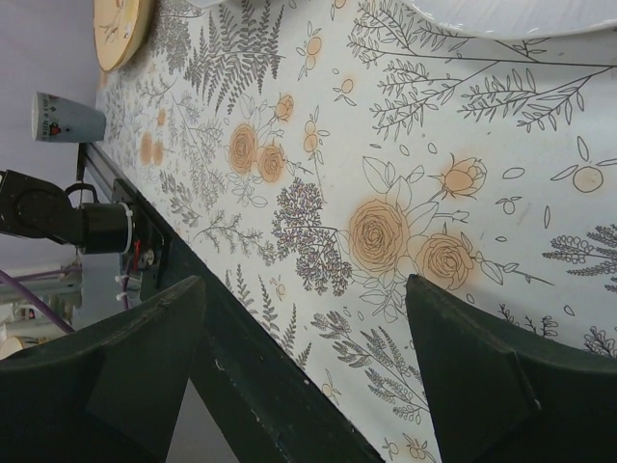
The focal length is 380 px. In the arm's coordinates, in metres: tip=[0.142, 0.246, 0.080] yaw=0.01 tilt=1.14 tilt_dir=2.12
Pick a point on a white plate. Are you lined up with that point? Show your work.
White plate: at (506, 19)
Spot straight below the gripper: (403, 274)
Gap right in the picture ≈ 0.065 m
Gap up in the picture ≈ 0.088 m
Picture right, in the arm's axes = (cos(yaw), sin(yaw)) = (cos(0.01), sin(0.01)) = (1.000, 0.010)
Picture up, in the arm's axes = (-sin(yaw), cos(yaw)) = (-0.010, 1.000)
Move = gap right × picture right + gap up × picture up = 0.065 × (1.000, 0.010) + 0.088 × (-0.010, 1.000) = (0.064, 0.089) m
Target = tip + move = (0.142, 0.246) + (0.064, 0.089) = (0.206, 0.335) m
Distance to move = √(0.064² + 0.089²) = 0.110 m
Lined up (within 0.02 m)? 0.110 ≥ 0.02, so no
